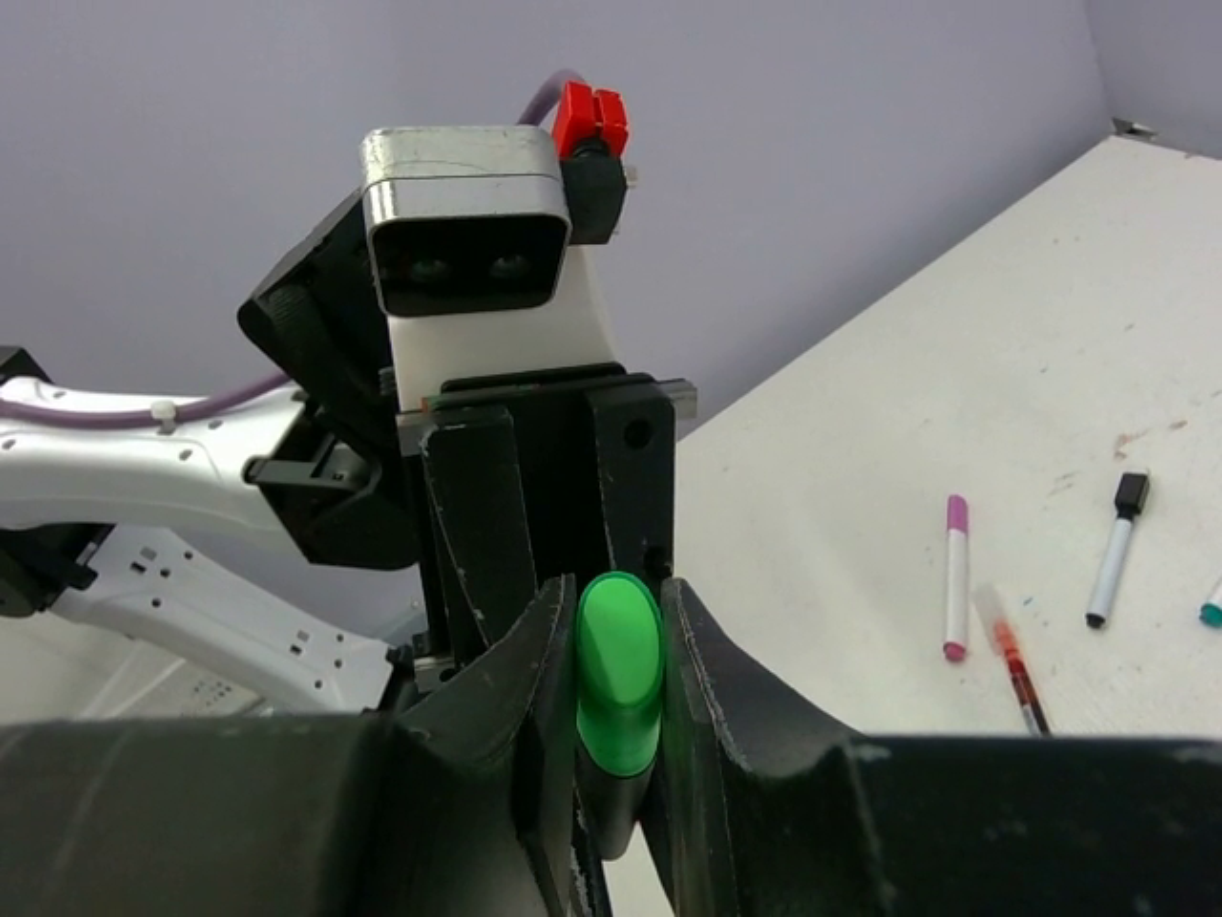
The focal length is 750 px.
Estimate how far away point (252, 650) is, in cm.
45.6
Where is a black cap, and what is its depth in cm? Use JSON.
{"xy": [1135, 486], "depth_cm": 44.8}
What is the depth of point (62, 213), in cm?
57.2
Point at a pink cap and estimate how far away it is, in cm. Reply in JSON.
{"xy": [957, 507], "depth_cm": 51.9}
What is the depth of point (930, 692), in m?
0.452
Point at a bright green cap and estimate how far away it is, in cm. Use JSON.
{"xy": [617, 612], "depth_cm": 12.8}
